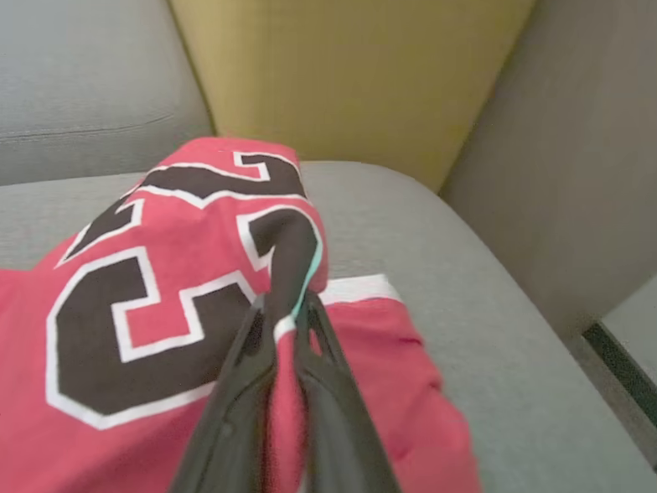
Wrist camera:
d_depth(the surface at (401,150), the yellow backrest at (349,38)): 11.9 cm
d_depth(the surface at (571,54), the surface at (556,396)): 17.6 cm
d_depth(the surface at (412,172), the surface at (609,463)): 29.6 cm
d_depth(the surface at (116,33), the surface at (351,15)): 16.5 cm
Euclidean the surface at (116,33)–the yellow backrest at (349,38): 34.6 cm
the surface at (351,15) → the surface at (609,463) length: 36.2 cm
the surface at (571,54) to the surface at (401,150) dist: 17.9 cm
